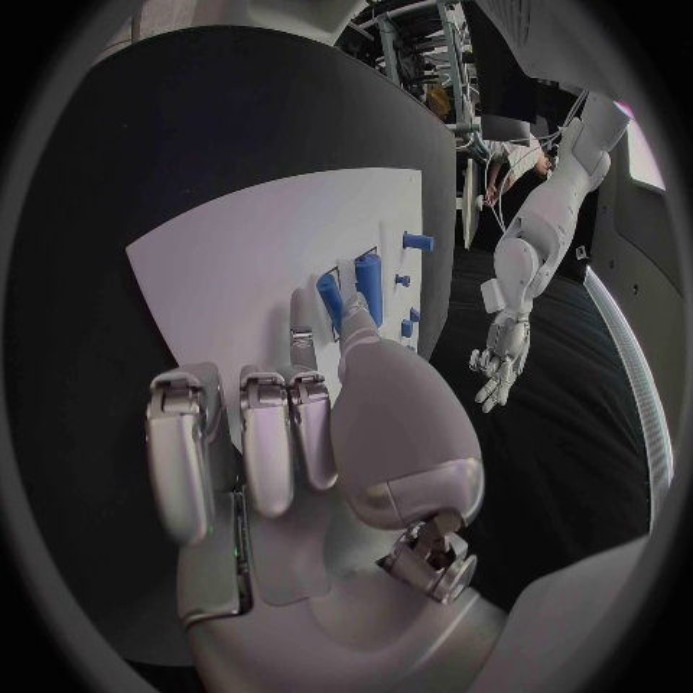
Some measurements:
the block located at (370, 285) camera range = 18 cm
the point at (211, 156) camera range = 8 cm
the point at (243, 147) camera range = 9 cm
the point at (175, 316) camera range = 9 cm
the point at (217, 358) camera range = 11 cm
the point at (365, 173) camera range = 18 cm
